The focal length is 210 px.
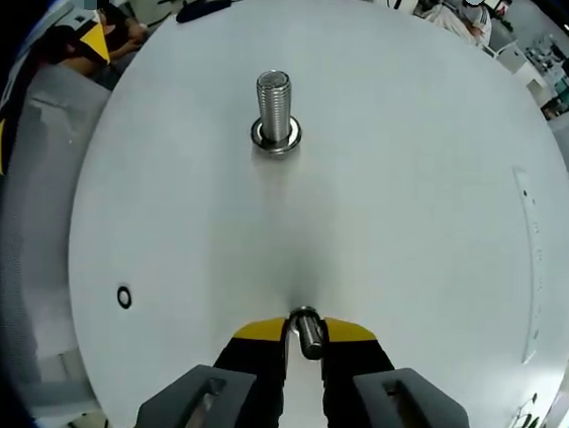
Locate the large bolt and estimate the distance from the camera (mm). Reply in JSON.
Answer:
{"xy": [274, 102], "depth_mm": 107}

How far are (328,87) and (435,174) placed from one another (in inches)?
4.96

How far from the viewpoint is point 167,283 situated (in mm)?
134

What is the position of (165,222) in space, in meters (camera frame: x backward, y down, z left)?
(-0.145, 0.005, 0.091)

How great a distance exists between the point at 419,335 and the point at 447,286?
45 millimetres

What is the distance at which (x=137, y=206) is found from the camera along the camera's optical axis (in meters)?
0.149

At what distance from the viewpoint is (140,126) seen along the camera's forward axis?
0.172 metres

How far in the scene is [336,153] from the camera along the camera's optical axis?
0.514ft

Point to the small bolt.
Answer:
(307, 339)

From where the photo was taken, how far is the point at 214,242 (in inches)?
5.54

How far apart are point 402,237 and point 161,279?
0.180 metres

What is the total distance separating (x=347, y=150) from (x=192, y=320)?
0.170 meters

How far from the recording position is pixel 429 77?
19.0 cm

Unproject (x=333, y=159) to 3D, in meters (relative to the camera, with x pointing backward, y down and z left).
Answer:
(-0.155, -0.041, -0.036)

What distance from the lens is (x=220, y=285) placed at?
133 millimetres

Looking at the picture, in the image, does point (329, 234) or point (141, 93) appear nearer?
point (329, 234)

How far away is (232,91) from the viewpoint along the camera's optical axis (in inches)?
6.96

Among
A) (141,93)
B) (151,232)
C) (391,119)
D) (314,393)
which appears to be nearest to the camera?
(314,393)
